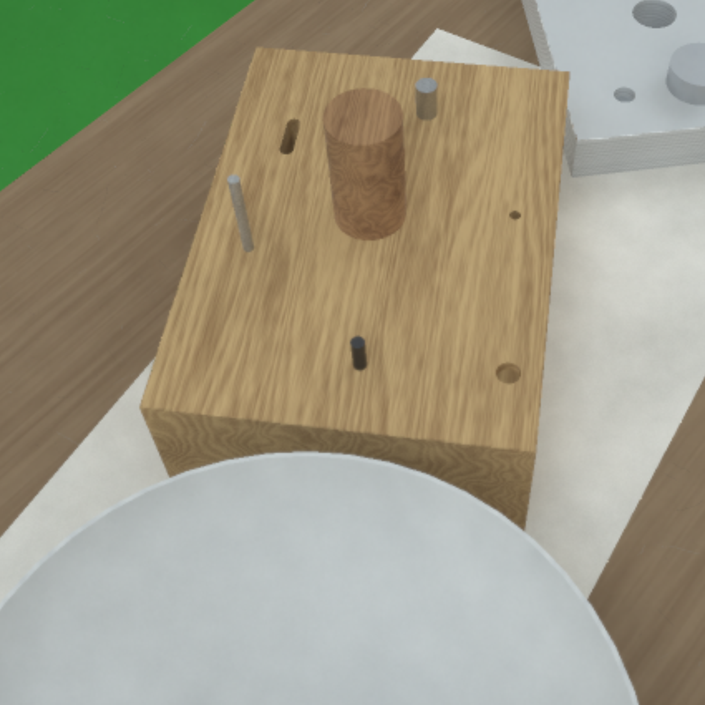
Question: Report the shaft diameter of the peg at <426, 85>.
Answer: 1 cm

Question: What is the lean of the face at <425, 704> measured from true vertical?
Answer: 52 degrees

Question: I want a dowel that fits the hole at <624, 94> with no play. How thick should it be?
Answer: 1 cm

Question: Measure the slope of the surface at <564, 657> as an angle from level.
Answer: 58 degrees

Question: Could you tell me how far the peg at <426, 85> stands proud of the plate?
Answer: 2 cm

